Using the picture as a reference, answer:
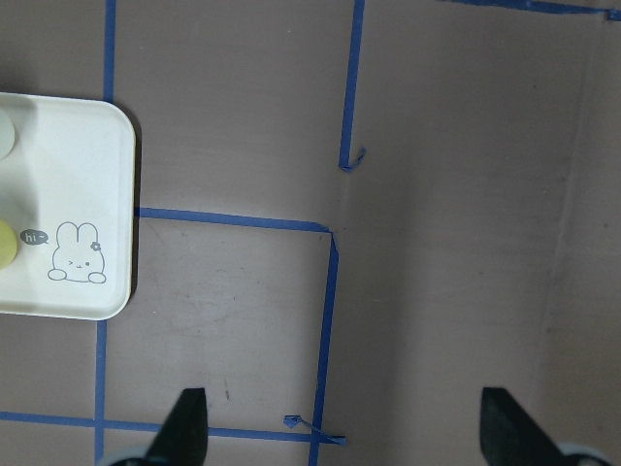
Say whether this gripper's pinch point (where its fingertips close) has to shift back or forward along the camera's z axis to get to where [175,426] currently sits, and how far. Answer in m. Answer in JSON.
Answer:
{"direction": "back", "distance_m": 0.041}

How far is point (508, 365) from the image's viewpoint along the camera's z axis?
501mm

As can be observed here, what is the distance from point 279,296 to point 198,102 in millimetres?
216

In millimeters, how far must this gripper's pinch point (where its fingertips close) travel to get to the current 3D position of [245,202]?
330

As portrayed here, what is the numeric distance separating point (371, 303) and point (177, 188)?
237 millimetres

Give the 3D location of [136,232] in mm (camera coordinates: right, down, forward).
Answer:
(-183, -3, 467)

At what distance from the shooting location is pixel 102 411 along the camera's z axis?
19.52 inches

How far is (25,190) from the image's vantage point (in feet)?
1.498

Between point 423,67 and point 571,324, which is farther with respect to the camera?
point 571,324

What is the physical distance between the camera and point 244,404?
499mm

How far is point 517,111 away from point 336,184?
0.200m

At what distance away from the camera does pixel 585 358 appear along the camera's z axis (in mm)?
503

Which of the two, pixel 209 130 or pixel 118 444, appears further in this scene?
pixel 118 444

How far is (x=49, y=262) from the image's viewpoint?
46.9 cm

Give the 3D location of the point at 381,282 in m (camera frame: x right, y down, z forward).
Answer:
(0.074, 0.051, 0.483)

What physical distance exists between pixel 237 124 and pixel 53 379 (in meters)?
0.340

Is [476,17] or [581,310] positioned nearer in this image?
[476,17]

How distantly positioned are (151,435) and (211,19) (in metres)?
0.445

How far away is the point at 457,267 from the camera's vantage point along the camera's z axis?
48.3cm

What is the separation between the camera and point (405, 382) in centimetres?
50.1

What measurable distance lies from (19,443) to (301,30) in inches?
21.22

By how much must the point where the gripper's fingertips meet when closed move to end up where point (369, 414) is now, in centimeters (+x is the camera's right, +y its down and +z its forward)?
(5.1, 14.3, 34.5)

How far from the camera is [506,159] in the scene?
1.534ft

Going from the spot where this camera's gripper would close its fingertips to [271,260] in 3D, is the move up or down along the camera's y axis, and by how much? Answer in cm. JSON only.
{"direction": "up", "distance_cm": 3.0}

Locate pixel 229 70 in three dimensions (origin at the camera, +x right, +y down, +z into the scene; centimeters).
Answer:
(-8.3, -16.3, 44.6)
